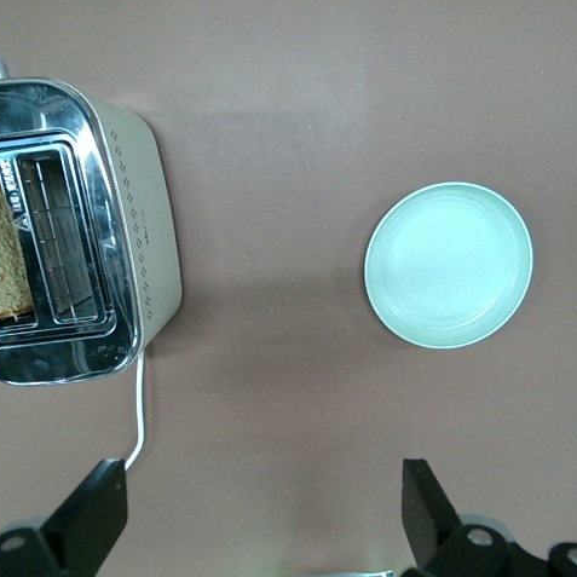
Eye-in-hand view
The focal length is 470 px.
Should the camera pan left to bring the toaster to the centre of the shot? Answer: yes
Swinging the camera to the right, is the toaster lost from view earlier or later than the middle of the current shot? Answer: earlier
